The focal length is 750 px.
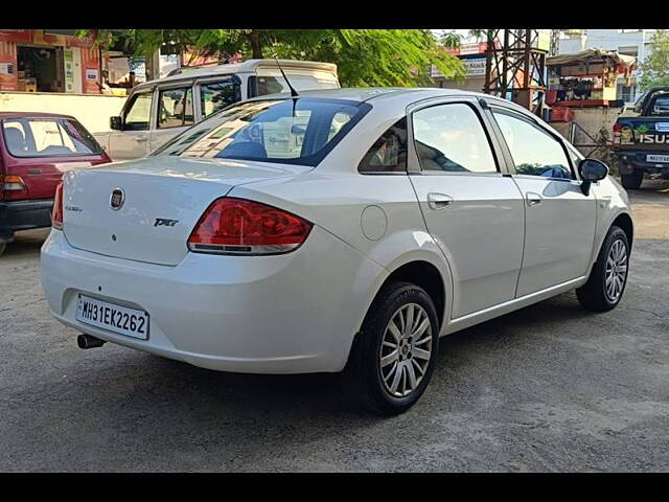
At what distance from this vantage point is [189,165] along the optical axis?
3664 millimetres

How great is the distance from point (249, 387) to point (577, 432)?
1719 millimetres

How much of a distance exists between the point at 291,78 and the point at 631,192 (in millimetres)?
8103

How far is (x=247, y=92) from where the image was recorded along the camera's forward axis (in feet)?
30.1

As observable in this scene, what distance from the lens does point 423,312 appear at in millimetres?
3838

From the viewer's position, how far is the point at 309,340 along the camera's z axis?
3268 millimetres

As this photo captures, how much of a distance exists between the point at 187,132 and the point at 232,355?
196 centimetres

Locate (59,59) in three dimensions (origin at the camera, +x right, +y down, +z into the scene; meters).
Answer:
(-6.95, -4.84, 18.88)

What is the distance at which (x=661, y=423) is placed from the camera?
370 cm

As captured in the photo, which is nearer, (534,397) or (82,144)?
(534,397)

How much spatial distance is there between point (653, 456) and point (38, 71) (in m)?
18.8

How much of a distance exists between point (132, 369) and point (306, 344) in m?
1.62

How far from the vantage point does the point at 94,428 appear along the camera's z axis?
142 inches

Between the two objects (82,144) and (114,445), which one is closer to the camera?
(114,445)

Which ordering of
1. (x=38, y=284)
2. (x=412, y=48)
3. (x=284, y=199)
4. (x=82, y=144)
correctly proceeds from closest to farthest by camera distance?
1. (x=284, y=199)
2. (x=38, y=284)
3. (x=82, y=144)
4. (x=412, y=48)

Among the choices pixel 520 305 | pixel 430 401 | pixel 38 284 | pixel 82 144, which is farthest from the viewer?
pixel 82 144

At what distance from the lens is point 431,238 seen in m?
3.83

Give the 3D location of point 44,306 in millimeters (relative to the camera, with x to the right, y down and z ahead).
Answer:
(-2304, 444, 5941)

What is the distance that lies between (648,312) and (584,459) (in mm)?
2928

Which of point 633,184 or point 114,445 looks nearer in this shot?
point 114,445

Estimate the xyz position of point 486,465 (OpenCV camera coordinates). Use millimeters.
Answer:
(655, 925, 3221)

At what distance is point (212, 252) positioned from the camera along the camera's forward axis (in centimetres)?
315

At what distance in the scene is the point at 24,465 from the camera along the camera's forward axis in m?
3.21
